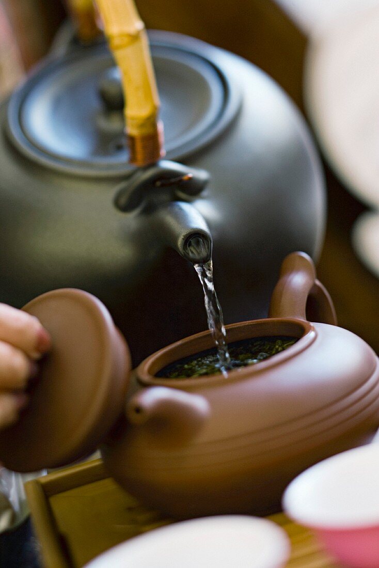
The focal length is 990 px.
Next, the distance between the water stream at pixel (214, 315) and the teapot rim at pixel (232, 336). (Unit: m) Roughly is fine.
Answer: 0.03 m.
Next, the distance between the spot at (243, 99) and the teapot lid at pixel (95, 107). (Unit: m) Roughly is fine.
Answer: 0.07 m.
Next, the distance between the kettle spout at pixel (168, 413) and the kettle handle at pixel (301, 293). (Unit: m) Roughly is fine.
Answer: 0.08 m.
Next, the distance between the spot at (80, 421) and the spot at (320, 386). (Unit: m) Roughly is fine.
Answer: 0.07 m.
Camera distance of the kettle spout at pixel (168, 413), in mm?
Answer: 288 mm.
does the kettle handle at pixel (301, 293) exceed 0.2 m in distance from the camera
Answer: Yes.
